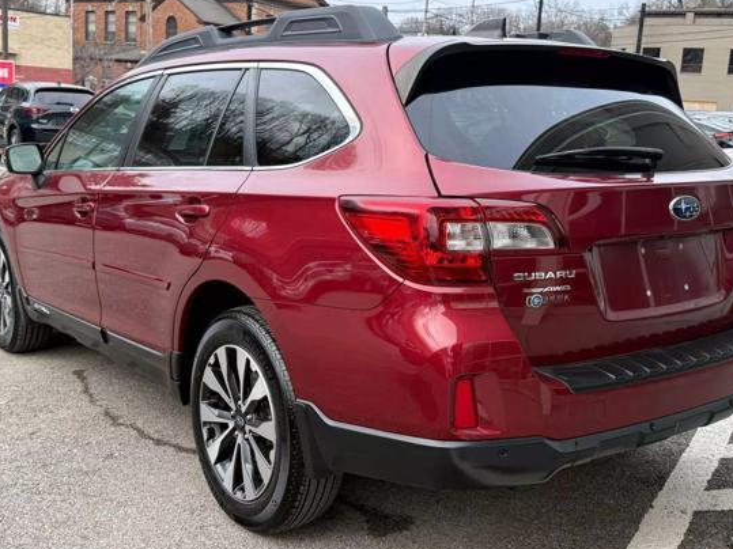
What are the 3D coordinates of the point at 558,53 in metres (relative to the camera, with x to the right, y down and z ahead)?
(0.70, -0.81, 2.85)

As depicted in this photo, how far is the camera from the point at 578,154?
2.51 metres

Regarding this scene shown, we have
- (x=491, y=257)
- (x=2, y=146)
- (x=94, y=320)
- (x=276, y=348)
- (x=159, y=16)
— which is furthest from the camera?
(x=159, y=16)

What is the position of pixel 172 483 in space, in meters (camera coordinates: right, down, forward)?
(-0.85, 0.91, 3.44)

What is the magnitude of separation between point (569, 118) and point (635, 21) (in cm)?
6486

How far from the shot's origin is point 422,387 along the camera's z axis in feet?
7.52

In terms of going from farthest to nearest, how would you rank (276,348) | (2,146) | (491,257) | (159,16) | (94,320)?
(159,16) → (2,146) → (94,320) → (276,348) → (491,257)

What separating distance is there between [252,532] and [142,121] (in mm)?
2025

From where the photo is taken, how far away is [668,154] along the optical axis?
2.86 m

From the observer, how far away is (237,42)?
11.4ft

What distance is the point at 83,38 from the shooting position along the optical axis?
66.8 m

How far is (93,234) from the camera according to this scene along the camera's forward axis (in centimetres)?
393

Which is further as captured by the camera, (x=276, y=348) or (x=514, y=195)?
(x=276, y=348)

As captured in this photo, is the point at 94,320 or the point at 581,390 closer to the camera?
the point at 581,390

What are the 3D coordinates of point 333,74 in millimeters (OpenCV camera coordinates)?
(-118, -724, 2817)

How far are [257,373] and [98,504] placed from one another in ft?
3.17

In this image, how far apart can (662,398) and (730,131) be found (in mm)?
22552

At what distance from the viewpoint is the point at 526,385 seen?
2308 mm

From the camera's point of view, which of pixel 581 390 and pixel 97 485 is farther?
pixel 97 485

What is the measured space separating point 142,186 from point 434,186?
67.1 inches

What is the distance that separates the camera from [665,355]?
8.69 ft

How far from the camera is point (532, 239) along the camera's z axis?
2.34 meters

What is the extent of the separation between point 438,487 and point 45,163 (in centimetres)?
332
